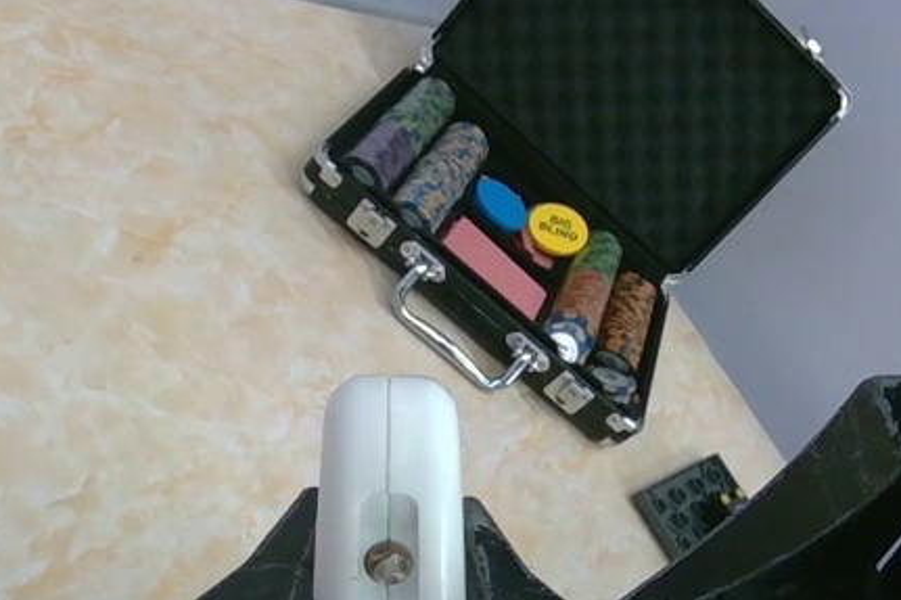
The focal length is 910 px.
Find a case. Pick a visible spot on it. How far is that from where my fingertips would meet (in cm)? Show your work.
Where the fingertips would meet: at (388, 519), depth ≈ 14.9 cm
Case: at (649, 97), depth ≈ 75.6 cm
Ahead = object depth - fingertip depth = 75.6 - 14.9 = 60.7 cm
Right of the fingertips ≈ 21.8 cm
Down from the fingertips ≈ -27.5 cm
Distance = sqrt(ahead^2 + right^2 + down^2) = sqrt(60.7^2 + 21.8^2 + (-27.5)^2) = 70.1 cm
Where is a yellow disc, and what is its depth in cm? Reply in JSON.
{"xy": [555, 222], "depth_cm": 74.7}
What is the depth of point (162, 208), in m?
0.543
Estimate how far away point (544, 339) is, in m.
0.629
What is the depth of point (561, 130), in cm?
77.5
